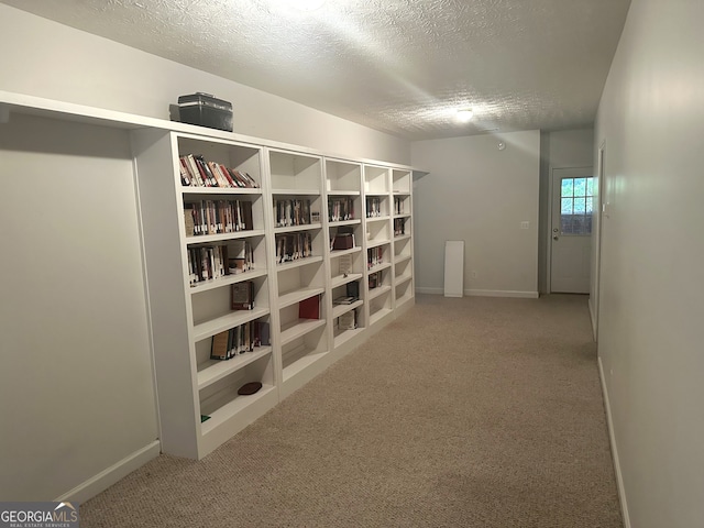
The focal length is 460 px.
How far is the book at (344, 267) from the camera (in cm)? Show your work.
Edges: (345, 255), (345, 277)
Physical size ≈ 24.8 cm
Apparent size = 277 - 255 = 22 px
Distance from the camera = focal length * physical size / apparent size = 460 * 24.8 / 22 = 518.5 cm
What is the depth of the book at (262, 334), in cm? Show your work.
Edges: (261, 320), (262, 345)
Physical size ≈ 20.0 cm
Apparent size = sqrt((262 - 261)^2 + (345 - 320)^2) = 25 px
Distance from the camera = focal length * physical size / apparent size = 460 * 20.0 / 25 = 368.0 cm
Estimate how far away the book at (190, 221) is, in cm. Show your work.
Edges: (188, 203), (190, 236)
Physical size ≈ 20.5 cm
Apparent size = sqrt((190 - 188)^2 + (236 - 203)^2) = 33 px
Distance from the camera = focal length * physical size / apparent size = 460 * 20.5 / 33 = 285.8 cm
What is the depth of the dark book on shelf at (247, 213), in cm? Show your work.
Edges: (246, 200), (248, 230)
Physical size ≈ 21.9 cm
Apparent size = sqrt((248 - 246)^2 + (230 - 200)^2) = 30 px
Distance from the camera = focal length * physical size / apparent size = 460 * 21.9 / 30 = 335.8 cm
